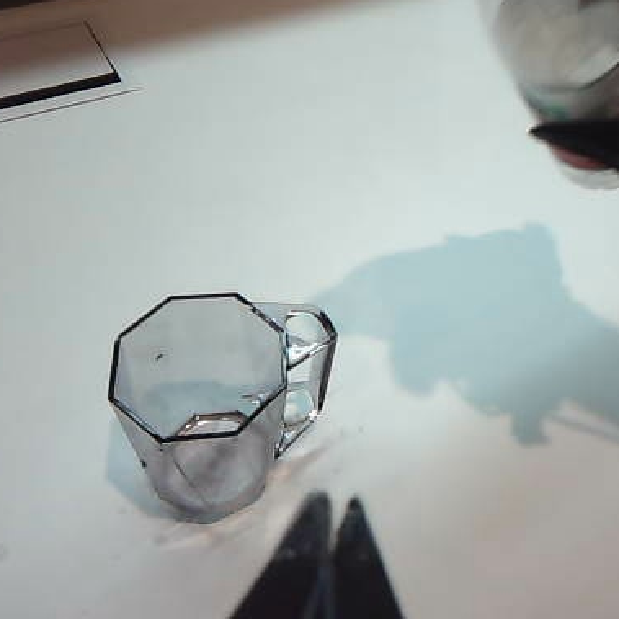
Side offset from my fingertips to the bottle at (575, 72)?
7.3 cm to the right

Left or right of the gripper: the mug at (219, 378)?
left

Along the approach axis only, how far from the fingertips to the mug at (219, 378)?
about 25.7 cm

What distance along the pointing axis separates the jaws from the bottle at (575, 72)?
about 22.2 cm

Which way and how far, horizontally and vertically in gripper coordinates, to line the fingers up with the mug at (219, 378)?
9.9 cm to the left, then 19.5 cm down

